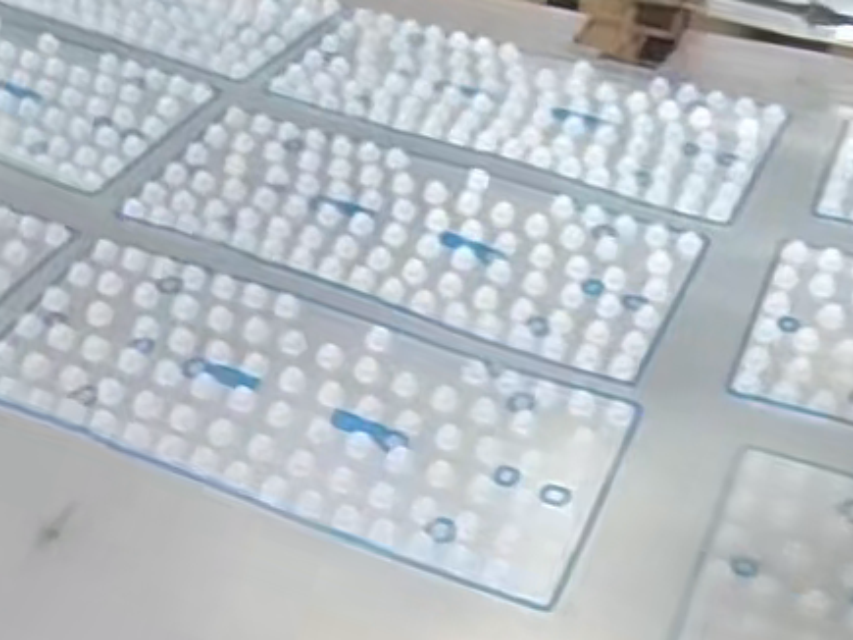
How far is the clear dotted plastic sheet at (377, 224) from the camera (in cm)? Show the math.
Edge pixels: (166, 165), (668, 312)
Actual size ≈ 25.8 cm
Apparent size = √((668 − 166)² + (312 − 165)²) = 523 px
Focal length ≈ 1240 px
Depth = focal length × actual size ÷ apparent size = 1240 × 25.8 ÷ 523 = 61.2 cm
